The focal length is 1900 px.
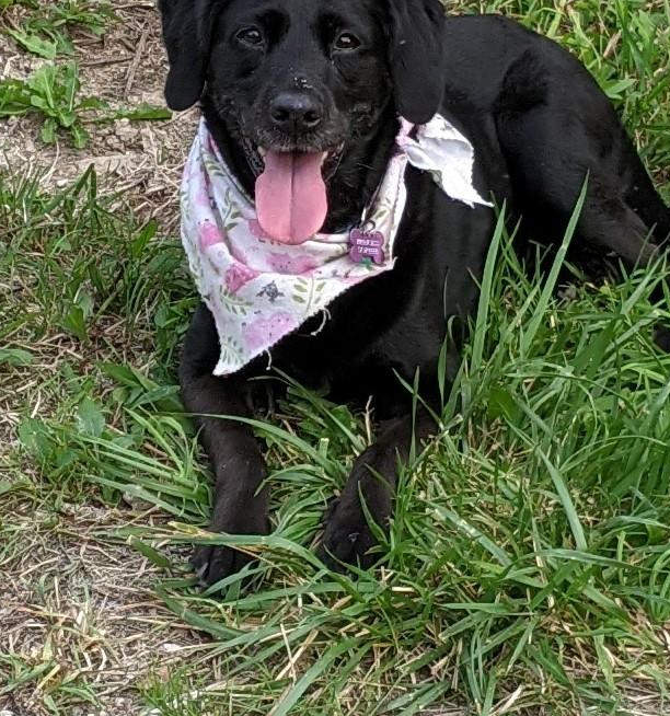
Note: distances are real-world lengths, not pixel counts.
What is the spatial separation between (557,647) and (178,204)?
159 centimetres

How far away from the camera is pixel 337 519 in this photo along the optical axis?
3.56m

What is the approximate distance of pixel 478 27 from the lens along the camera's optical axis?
445cm

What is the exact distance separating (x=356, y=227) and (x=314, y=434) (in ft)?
1.40

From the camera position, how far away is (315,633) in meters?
3.37

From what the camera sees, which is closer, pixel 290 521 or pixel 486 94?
pixel 290 521

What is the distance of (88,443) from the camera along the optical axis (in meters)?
3.73

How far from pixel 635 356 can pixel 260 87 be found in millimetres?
978

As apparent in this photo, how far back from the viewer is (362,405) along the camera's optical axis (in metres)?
3.93

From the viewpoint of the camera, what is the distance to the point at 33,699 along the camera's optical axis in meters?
3.30

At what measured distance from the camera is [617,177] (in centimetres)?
436

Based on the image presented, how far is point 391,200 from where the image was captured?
387cm

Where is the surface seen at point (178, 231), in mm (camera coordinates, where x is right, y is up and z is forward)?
(-359, 291, 4358)

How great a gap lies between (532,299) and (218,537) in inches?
34.7

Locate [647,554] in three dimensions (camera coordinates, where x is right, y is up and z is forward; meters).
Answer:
(0.57, -0.36, 3.46)

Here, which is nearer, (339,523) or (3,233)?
(339,523)

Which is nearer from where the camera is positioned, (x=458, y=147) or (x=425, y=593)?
(x=425, y=593)

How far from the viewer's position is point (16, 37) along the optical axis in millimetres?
4863

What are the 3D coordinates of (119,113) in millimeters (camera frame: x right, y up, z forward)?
(-535, 608, 4701)

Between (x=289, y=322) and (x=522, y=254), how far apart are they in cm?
91

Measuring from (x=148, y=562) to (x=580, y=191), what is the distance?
1362 millimetres
